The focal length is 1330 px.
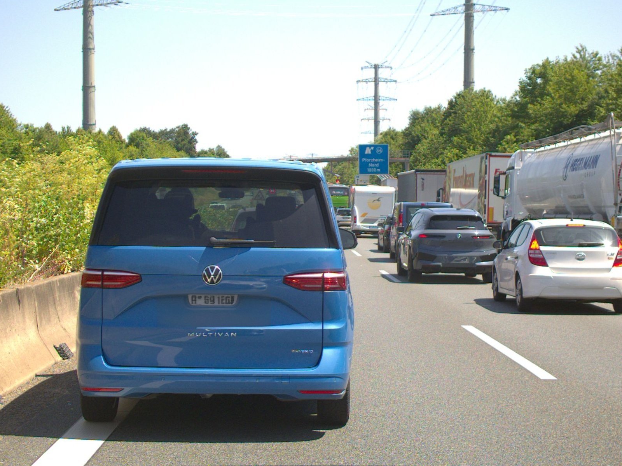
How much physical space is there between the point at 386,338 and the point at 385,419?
6462mm

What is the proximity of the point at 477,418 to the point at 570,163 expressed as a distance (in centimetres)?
2651

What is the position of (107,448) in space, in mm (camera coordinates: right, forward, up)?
(-1299, 8482, -1366)

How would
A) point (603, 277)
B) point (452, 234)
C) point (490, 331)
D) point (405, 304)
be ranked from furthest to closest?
point (452, 234), point (405, 304), point (603, 277), point (490, 331)

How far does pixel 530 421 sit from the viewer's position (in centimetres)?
980

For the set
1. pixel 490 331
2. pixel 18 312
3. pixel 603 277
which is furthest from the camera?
pixel 603 277

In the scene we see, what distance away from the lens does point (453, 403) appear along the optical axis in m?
10.7

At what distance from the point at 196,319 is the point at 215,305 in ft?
0.50

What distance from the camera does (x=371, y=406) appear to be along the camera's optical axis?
1059 centimetres

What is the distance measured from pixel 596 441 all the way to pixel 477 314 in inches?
453

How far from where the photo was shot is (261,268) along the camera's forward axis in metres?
8.55

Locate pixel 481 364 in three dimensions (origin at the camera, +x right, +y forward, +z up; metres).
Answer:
(1.74, 13.58, -1.33)

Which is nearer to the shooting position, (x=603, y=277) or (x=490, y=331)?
(x=490, y=331)

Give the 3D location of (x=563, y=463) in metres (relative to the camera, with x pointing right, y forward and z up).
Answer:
(1.55, 8.20, -1.41)

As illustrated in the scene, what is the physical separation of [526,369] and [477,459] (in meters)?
5.03

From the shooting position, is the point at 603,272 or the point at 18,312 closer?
the point at 18,312

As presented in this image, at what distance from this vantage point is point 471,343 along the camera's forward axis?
15.9 meters

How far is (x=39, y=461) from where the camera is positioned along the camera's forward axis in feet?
26.3

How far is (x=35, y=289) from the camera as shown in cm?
1242

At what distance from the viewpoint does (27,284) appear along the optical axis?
42.6 feet

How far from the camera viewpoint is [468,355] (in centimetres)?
1450

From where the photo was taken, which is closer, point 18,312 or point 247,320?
point 247,320

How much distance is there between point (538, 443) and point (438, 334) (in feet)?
26.5
